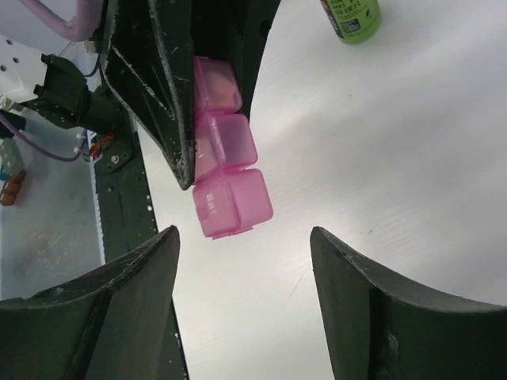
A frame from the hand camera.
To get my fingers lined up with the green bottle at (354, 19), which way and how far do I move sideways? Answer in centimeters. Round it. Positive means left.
-11
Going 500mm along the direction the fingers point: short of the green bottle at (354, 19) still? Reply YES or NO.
NO.
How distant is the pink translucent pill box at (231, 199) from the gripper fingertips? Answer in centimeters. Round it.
2
